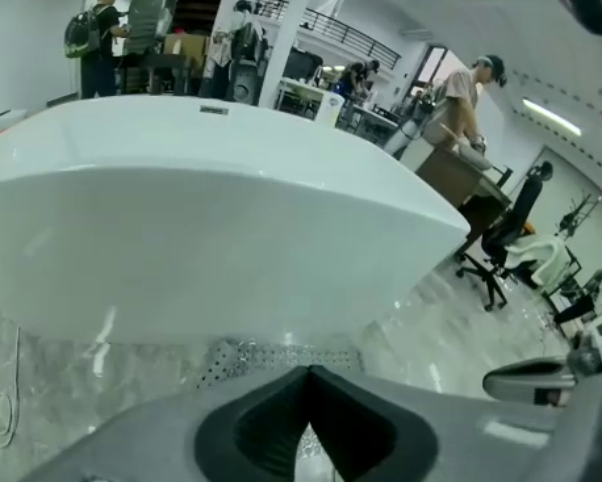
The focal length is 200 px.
The estimated depth of the white bathtub seen at (193, 229) from the camera is 26.4 centimeters.
The range from the camera to the spot at (128, 258) is 26.3 centimeters.
A string stretched from the white bathtub seen at (193, 229) to the spot at (356, 174) would measure 80.4 centimeters.
From the lens, the spot at (355, 154) is about 88.8 centimeters away.
The depth of the spot at (229, 331) exceeds that of the spot at (180, 315) by 9.7 centimeters.
Relative to the camera, the spot at (304, 283) sits at a depth of 41.7 centimeters.
The camera sees the spot at (373, 364) at a depth of 64.2 centimeters.
